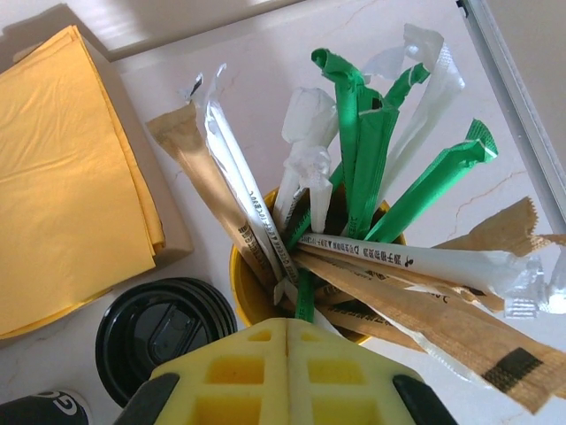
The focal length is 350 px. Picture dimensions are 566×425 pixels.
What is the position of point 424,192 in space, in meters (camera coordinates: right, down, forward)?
(0.058, -0.008, 0.139)

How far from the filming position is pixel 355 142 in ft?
0.41

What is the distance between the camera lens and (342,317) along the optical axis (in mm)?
178

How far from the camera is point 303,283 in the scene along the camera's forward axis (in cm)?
18.6

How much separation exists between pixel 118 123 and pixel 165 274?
0.13 meters

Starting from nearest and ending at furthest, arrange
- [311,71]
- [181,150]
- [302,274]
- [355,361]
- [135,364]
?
[355,361] < [181,150] < [302,274] < [135,364] < [311,71]

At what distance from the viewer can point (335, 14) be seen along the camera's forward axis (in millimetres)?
339

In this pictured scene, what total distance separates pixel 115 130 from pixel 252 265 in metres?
0.17

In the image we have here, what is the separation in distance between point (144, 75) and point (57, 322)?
24.4 centimetres

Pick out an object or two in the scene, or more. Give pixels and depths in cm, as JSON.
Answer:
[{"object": "yellow cup", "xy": [243, 288], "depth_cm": 19.3}]

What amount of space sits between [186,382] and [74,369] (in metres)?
0.31

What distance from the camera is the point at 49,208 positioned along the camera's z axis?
0.890 ft

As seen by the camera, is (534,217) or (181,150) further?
(181,150)

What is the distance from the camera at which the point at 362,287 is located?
121mm

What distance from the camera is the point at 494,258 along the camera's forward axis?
0.292 ft

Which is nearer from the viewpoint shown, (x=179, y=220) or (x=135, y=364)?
(x=135, y=364)

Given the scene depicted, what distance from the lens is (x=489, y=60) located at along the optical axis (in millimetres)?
331

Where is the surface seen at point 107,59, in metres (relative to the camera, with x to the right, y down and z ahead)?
(-0.179, -0.157, 0.355)
